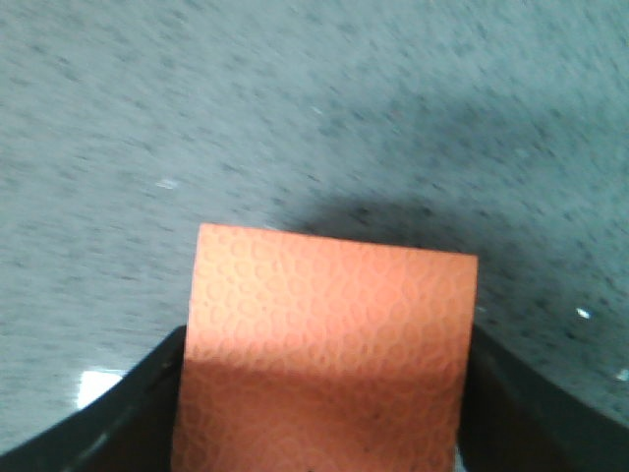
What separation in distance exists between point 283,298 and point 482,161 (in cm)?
12.1

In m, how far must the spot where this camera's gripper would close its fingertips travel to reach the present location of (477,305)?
0.087

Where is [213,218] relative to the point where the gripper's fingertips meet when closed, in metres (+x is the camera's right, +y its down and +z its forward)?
(-0.041, -0.034, 0.074)

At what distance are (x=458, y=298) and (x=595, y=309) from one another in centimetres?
11.0

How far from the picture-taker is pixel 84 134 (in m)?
0.198

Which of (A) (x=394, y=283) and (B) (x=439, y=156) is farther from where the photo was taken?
(B) (x=439, y=156)

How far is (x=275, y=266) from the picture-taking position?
9.7cm

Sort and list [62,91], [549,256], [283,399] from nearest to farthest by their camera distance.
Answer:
[283,399] → [549,256] → [62,91]

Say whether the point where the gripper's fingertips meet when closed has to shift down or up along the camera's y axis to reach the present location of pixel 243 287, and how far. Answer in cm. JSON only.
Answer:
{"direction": "up", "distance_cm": 1.9}

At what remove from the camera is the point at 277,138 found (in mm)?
192

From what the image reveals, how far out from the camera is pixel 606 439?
6.6 cm

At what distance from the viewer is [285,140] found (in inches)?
7.56

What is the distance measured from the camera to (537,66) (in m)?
0.189

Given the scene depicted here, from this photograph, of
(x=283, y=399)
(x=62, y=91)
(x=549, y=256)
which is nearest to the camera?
(x=283, y=399)

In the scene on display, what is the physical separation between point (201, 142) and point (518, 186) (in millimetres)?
124

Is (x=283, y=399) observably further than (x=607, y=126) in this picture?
No

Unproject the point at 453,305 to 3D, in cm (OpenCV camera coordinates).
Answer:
(2.8, 1.6, 9.6)

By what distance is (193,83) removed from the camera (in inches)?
7.76

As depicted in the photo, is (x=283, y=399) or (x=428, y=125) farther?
(x=428, y=125)

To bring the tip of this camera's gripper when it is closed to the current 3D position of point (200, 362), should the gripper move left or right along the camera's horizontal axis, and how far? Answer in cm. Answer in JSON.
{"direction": "left", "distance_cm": 2.4}

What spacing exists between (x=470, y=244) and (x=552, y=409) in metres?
0.113

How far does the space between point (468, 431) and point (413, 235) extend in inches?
4.69

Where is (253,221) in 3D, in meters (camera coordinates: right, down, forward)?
(-0.023, -0.001, 0.189)

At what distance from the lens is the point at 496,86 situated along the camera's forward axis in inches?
7.44

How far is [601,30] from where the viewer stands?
18.9 cm

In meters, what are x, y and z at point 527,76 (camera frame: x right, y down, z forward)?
(0.083, -0.057, 0.189)

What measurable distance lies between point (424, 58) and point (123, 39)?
0.123 meters
